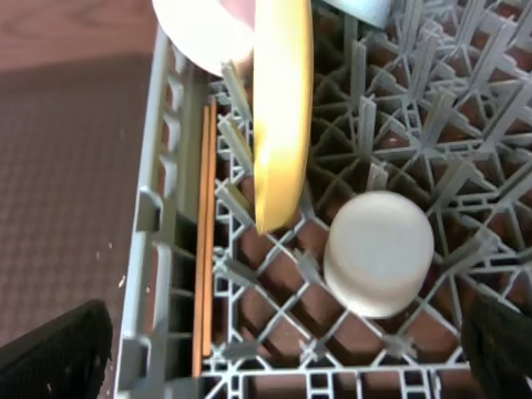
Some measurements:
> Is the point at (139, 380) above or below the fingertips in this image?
below
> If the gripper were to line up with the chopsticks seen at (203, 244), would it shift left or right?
left
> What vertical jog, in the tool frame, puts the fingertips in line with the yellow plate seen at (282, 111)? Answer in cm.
3.6 centimeters up
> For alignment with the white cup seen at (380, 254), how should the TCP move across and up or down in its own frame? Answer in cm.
5.4 centimeters right, 4.0 centimeters down
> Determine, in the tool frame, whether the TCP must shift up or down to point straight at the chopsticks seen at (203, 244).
down
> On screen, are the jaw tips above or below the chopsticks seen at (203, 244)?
below
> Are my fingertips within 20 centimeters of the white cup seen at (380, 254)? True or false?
true
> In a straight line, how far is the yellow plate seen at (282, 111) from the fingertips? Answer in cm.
about 11.3 centimeters
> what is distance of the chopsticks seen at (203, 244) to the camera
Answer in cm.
about 30.7 centimeters
